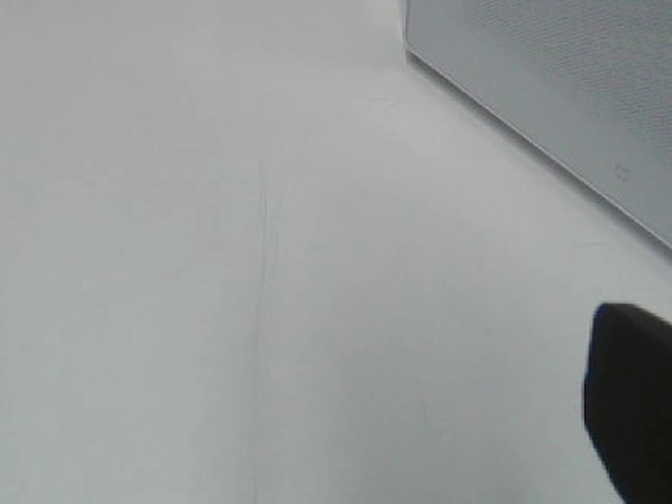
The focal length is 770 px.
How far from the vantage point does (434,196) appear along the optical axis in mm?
474

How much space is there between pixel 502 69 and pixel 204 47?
0.735 ft

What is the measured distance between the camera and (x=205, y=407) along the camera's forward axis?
396 mm

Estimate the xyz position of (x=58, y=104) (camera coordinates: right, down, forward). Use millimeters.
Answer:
(-197, -105, 532)

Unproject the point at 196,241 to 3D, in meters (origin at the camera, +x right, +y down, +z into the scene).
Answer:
(-0.083, -0.006, 0.458)

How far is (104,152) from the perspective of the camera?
503mm

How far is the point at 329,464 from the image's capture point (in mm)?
378

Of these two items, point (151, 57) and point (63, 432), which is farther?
point (151, 57)

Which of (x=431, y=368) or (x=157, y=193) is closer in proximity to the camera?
(x=431, y=368)

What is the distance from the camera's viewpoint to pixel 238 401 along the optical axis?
0.397 m

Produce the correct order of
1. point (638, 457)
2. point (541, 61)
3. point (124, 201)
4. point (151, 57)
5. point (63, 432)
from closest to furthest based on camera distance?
1. point (638, 457)
2. point (63, 432)
3. point (541, 61)
4. point (124, 201)
5. point (151, 57)

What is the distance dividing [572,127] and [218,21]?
0.928 ft

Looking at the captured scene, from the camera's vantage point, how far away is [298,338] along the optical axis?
1.371 feet

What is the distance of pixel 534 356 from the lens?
410 mm

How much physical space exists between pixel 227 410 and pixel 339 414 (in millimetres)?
56

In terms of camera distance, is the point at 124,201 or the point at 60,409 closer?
the point at 60,409

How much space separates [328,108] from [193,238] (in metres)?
0.136

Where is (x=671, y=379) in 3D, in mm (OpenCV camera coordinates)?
(42, 16, 104)

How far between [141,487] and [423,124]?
0.925ft

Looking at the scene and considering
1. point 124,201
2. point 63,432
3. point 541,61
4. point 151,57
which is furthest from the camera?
point 151,57

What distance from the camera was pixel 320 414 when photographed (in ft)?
1.289

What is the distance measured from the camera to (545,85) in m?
0.446

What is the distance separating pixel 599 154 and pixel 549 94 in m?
0.043
